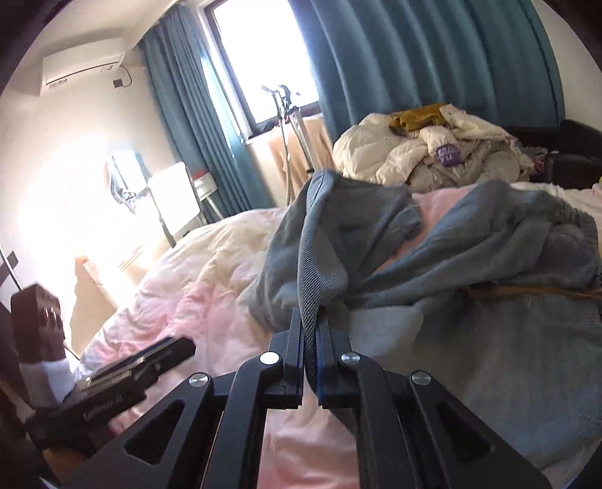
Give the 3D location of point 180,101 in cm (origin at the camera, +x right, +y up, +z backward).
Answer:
(-105.1, 126.0, -140.2)

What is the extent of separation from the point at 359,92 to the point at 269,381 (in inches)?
56.19

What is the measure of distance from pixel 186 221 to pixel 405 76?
1.546 metres

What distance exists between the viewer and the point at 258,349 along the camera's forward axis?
0.290 metres

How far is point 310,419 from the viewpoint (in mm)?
188

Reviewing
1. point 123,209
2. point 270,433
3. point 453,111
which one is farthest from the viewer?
point 123,209

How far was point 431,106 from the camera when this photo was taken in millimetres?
806

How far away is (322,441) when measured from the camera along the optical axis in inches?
6.44

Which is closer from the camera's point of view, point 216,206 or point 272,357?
point 272,357

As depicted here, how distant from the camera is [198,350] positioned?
12.02 inches

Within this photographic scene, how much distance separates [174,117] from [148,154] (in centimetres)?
37.2

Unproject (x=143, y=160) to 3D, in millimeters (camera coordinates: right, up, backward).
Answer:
(-1302, 744, -1405)

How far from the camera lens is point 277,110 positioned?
1.110 metres

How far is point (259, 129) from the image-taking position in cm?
157.9

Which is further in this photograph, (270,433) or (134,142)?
(134,142)

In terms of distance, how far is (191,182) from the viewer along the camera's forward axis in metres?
1.256

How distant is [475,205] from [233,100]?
179.1cm
